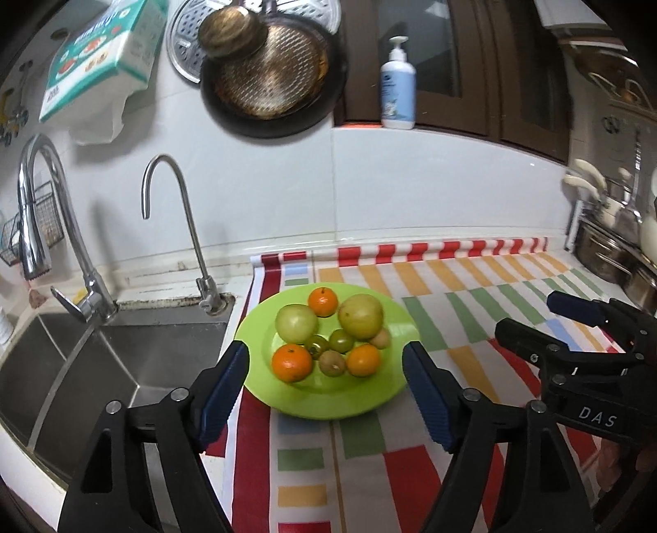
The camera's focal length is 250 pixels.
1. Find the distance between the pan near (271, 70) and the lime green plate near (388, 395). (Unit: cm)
42.8 cm
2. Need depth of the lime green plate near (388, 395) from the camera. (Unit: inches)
8.5 in
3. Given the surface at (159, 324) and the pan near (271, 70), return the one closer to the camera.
the pan near (271, 70)
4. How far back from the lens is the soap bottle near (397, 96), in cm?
33.5 cm
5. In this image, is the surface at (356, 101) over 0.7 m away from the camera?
no
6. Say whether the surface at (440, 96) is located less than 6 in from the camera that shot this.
no
